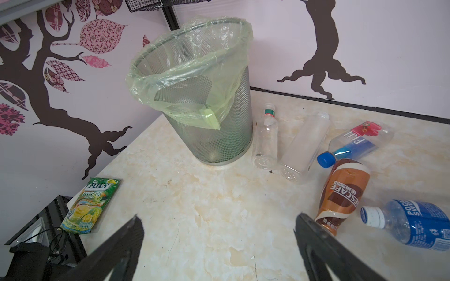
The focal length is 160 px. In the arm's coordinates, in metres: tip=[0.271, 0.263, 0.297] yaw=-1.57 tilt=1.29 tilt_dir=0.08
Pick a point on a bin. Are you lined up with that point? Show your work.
Bin: pixel (219, 135)
Where the gripper would land, going straight down: (258, 280)
Gap right in the picture ≈ -0.036 m
Gap up in the picture ≈ 0.231 m
Picture right, in the arm's axes = (cos(yaw), sin(yaw)) = (cos(-1.57), sin(-1.57)) = (0.001, -1.000)
Picture up, in the arm's axes = (-sin(yaw), cos(yaw)) = (1.000, 0.001)
Move = gap right * picture right + gap up * picture up = -0.036 * (0.001, -1.000) + 0.231 * (1.000, 0.001) = (0.231, 0.036) m
New position = tip + move = (0.271, 0.263) + (0.231, 0.036) = (0.502, 0.299) m
Distance to move = sqrt(0.231^2 + 0.036^2) = 0.234 m
Lined up (within 0.02 m)? 0.234 >= 0.02, so no
